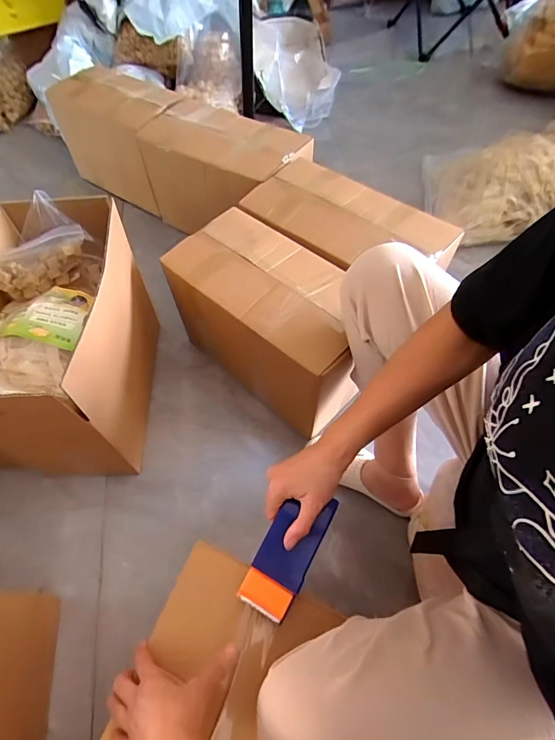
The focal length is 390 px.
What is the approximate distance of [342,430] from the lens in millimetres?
441

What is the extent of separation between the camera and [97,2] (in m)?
1.311

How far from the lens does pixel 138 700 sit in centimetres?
34.5

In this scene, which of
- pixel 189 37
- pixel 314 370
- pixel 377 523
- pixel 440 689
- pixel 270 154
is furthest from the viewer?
pixel 189 37

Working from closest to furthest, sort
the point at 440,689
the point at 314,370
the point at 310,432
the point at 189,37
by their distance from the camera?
the point at 440,689, the point at 314,370, the point at 310,432, the point at 189,37

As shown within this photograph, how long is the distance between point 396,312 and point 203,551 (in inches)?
16.57

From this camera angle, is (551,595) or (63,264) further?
(63,264)

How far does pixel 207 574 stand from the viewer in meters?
0.448

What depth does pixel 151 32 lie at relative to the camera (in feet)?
4.712

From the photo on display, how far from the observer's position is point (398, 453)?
671 mm

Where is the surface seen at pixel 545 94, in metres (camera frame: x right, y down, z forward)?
(0.867, -0.890, 1.394)

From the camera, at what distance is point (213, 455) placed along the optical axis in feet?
2.642

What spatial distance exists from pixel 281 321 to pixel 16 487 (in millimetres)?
618

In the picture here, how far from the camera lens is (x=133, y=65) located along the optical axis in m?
1.408

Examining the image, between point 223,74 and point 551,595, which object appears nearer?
point 551,595

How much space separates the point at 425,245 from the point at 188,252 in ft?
1.473

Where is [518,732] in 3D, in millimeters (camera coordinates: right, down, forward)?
(189, 286, 297)

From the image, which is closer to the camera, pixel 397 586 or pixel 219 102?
pixel 397 586

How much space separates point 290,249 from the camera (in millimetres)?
761

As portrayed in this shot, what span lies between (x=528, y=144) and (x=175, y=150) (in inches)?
35.58

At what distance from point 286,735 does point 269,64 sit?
178.5 cm

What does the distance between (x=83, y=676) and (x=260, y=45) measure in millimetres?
1813

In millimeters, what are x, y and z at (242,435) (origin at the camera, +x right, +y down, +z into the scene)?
(-79, 146, 839)
